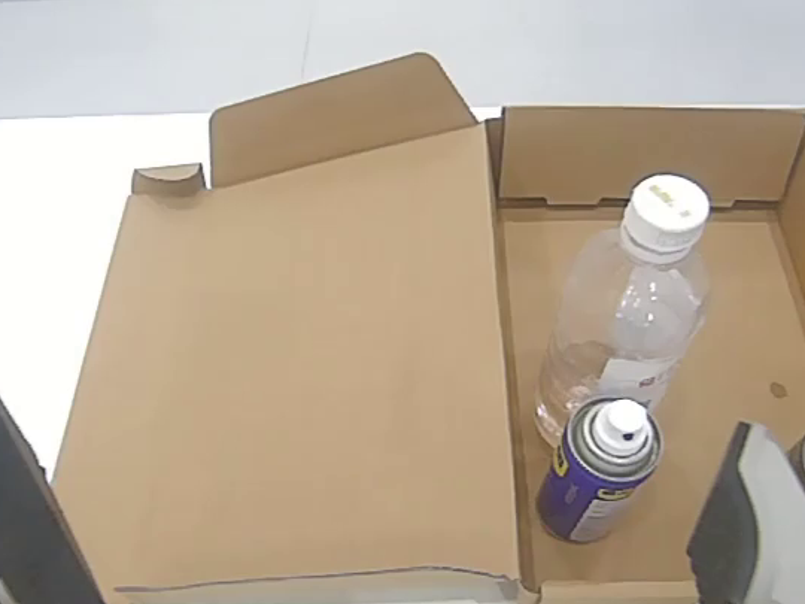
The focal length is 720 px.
To grasp the spray can near [605, 454], what opening width is needed?
3.9 cm
Tell me the distance between the camera and the spray can near [605, 454].
31.2 cm
what's the real distance the bottle near [632, 306] to the spray can near [605, 454]
6.5 cm
